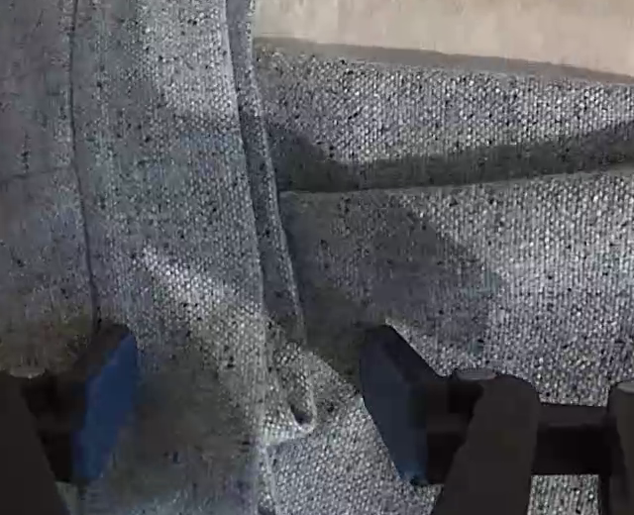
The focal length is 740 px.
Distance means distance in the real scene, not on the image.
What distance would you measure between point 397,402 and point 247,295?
0.043 meters

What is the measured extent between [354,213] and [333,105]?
0.024 meters

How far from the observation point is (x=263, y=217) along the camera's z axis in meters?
0.144

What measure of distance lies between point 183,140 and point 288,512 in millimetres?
79

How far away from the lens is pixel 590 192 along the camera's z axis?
0.424 ft

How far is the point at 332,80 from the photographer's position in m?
0.149

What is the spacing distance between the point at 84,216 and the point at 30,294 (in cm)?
2.2

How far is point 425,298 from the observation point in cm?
13.9

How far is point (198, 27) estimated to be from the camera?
0.488ft

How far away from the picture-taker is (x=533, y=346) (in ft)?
0.440

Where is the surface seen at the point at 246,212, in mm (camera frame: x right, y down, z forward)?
(-14, -9, 143)

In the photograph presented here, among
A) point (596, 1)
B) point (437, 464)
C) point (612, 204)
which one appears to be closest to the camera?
point (437, 464)

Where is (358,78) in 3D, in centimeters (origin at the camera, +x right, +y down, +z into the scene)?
(0.9, -3.6, 14.8)

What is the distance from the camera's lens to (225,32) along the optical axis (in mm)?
148

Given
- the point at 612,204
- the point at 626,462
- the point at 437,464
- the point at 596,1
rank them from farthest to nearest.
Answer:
the point at 596,1
the point at 612,204
the point at 437,464
the point at 626,462

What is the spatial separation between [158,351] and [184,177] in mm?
35

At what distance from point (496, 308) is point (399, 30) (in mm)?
77

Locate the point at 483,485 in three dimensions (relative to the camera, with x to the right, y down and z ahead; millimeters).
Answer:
(18, 24, 74)

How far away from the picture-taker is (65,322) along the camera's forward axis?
0.487 feet

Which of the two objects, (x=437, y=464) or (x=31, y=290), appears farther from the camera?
(x=31, y=290)

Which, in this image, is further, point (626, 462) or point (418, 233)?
point (418, 233)

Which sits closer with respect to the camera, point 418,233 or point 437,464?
point 437,464

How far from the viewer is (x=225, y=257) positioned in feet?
0.469
